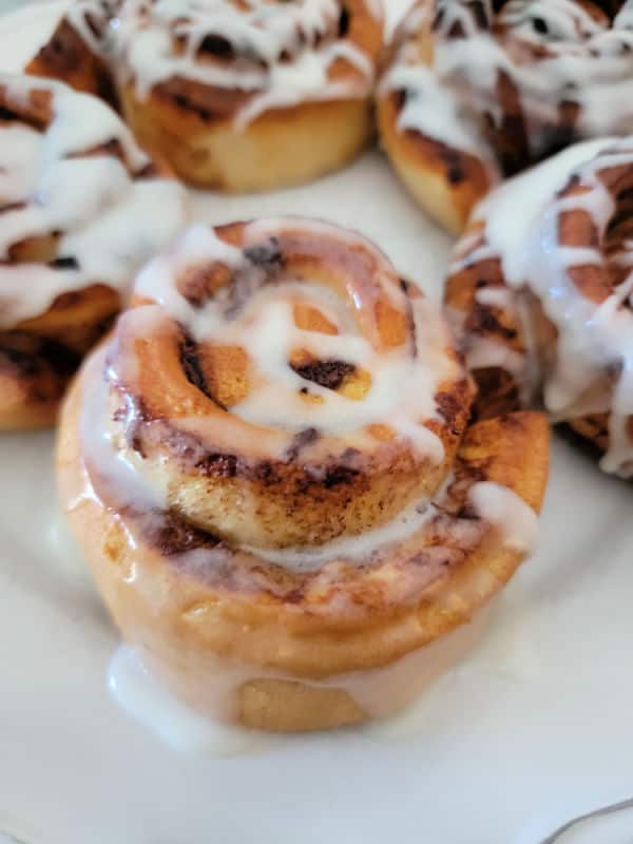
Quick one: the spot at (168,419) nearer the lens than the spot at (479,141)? Yep.
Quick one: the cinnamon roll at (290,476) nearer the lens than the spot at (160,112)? Yep.
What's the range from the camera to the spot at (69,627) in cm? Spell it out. Twenty-three centimetres.
